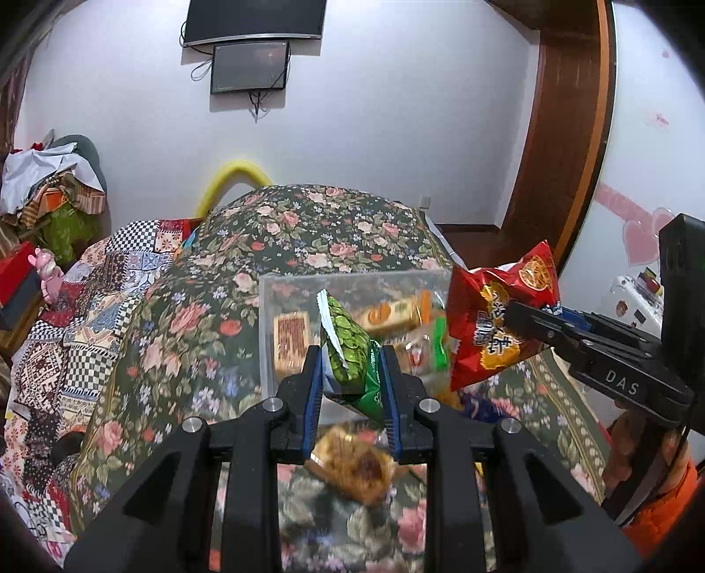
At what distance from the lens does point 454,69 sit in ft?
4.15

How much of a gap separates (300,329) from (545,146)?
7.284 ft

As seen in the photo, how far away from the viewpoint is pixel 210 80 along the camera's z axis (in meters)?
0.91

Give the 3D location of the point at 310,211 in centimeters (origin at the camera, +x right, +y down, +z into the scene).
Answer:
(-11.2, -19.1, 68.4)

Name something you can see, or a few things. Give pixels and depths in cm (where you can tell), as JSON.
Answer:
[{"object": "clear plastic bin", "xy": [282, 282]}, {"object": "green snack packet", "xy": [348, 353], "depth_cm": 10.7}, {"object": "red snack bag", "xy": [494, 318], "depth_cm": 15.4}, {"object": "dark floral bedspread", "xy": [185, 335], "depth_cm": 29.6}, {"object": "blurred golden-brown snack pack", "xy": [353, 463], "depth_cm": 18.6}]

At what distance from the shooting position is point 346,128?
1.37m

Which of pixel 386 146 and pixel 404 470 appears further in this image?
pixel 386 146

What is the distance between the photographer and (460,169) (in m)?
1.77

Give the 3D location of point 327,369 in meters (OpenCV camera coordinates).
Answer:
(-0.010, 0.032, 0.100)

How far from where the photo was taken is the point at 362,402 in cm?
10.3

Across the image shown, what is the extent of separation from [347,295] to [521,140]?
2.28 m

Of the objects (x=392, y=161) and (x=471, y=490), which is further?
(x=392, y=161)

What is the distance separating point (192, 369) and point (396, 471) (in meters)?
0.24

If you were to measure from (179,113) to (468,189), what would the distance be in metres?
2.05

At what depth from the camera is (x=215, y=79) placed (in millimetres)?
911

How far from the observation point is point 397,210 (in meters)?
0.76

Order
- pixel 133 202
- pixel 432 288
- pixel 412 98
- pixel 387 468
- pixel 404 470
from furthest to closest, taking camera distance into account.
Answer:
pixel 412 98 > pixel 133 202 > pixel 432 288 > pixel 404 470 > pixel 387 468

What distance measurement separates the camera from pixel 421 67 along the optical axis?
4.008 feet
